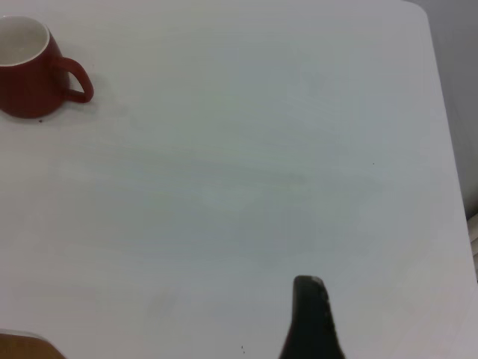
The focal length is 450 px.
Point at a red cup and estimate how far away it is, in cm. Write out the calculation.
Location: (35, 89)
Edge pixels: (46, 27), (46, 114)
Span in pixels = 114 - 27 = 87 px
Physical span ≈ 10.5 cm
Depth = focal length * physical span / span in pixels = 450 * 10.5 / 87 = 54.3 cm
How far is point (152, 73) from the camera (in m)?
0.61
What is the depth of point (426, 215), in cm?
53.8
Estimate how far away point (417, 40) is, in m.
0.68
